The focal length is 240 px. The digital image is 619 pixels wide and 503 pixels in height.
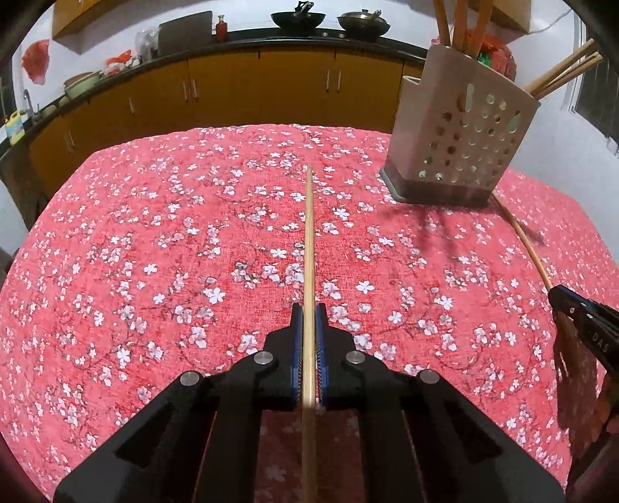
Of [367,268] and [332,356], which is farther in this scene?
[367,268]

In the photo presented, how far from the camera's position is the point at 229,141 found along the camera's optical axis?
10.20 inches

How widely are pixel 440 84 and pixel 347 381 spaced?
0.18 m

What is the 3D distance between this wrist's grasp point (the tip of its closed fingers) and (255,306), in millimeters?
31

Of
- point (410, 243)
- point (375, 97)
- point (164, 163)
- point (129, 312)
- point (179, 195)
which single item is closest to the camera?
point (129, 312)

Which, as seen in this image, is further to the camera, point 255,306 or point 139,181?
point 139,181

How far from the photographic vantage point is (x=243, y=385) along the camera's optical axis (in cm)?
6.2

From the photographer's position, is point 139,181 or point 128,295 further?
point 139,181

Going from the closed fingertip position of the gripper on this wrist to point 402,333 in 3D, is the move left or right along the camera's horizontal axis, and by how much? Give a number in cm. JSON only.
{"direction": "right", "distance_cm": 5.5}

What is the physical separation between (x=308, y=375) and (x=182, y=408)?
0.05 metres

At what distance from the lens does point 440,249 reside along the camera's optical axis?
0.17m

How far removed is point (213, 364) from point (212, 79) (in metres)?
1.32

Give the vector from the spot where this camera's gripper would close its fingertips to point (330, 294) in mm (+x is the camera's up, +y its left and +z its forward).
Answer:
(9, -13, 9)

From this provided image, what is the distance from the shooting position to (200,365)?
10.6 cm

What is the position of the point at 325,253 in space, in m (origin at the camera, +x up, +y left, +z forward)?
(-0.001, -0.011, 0.160)

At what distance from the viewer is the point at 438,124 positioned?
0.467 ft

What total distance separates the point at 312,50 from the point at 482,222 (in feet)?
3.86

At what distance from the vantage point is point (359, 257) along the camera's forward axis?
158 millimetres

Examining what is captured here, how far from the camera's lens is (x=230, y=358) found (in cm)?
11.0

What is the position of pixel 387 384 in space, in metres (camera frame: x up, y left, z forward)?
(-0.041, -0.024, 0.063)

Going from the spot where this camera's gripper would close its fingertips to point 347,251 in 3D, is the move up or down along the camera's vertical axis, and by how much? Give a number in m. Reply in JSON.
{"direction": "up", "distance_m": 0.034}

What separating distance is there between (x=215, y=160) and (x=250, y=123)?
1136 millimetres

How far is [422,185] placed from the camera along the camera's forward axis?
19.1 cm

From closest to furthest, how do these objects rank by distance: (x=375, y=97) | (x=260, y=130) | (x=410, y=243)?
(x=410, y=243)
(x=260, y=130)
(x=375, y=97)

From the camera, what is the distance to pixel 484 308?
13.4 cm

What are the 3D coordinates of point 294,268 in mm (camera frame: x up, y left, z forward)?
(-11, 9, 150)

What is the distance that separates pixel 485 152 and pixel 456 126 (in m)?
0.05
